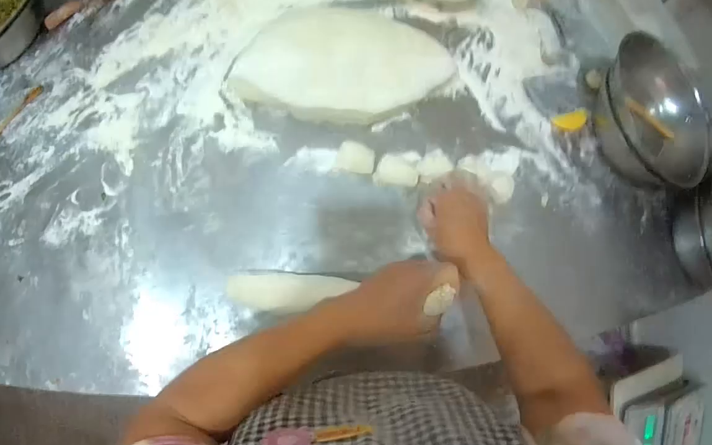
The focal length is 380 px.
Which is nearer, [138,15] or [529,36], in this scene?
[138,15]

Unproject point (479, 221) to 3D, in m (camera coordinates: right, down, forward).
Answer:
(0.155, -0.003, 0.460)

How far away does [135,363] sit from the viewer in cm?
45.5

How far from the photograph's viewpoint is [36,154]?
49.9 cm

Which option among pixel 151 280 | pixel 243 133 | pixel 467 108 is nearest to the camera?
pixel 151 280

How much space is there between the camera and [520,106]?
61.4cm

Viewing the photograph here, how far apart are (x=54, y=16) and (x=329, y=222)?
0.81 m

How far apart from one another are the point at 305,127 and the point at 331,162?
0.07 meters

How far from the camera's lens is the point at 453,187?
0.48 m

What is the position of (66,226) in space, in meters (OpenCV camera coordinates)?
(-0.457, -0.001, 0.478)

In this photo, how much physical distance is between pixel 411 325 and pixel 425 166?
0.893 feet

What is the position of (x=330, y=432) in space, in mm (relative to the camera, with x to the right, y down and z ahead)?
(-17, 151, 245)

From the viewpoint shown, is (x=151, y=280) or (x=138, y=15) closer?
(x=151, y=280)

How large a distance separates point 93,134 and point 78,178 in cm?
8.1

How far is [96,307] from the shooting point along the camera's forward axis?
0.46 meters

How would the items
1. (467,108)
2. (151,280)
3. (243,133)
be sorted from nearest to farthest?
(151,280) → (243,133) → (467,108)

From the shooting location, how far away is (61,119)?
20.50 inches

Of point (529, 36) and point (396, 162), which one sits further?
point (529, 36)

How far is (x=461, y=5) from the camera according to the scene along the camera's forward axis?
25.82 inches

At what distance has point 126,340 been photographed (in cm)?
46.0

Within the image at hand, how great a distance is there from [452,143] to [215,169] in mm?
365

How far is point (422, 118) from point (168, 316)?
488 mm

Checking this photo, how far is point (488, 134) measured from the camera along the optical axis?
0.60 m
